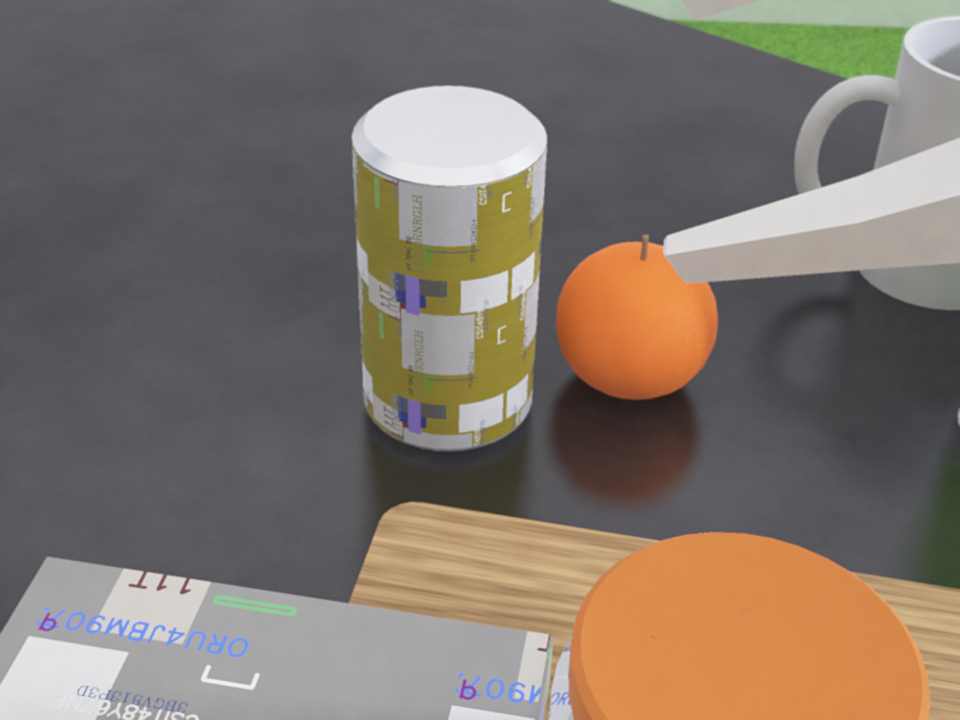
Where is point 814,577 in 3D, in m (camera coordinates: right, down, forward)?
(0.078, 0.051, 0.305)

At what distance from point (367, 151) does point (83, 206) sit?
0.248m

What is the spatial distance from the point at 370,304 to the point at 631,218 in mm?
203

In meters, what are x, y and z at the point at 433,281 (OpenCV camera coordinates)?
(-0.016, -0.026, 0.443)

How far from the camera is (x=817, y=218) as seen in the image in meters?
0.277

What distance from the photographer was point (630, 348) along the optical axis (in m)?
0.486

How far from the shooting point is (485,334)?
0.460m

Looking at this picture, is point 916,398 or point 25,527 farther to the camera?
point 916,398

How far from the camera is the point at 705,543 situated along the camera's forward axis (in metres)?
0.313

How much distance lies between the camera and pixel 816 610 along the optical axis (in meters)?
0.297

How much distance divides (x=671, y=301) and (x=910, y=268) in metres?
0.144

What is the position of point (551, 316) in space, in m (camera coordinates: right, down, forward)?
(0.031, -0.019, 0.565)

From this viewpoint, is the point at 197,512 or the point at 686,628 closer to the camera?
the point at 686,628

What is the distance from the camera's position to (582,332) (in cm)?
49.4

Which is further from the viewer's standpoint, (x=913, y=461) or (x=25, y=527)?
(x=913, y=461)

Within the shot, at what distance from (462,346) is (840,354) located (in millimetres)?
179

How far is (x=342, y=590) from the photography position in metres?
0.440

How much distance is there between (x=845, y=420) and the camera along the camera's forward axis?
0.515 meters

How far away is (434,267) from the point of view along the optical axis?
17.30 inches

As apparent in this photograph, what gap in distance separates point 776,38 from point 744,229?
2506 mm

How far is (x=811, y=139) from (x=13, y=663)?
0.376 metres

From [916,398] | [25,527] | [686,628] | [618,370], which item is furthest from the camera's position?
[916,398]

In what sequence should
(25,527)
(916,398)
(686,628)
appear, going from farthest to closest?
(916,398), (25,527), (686,628)
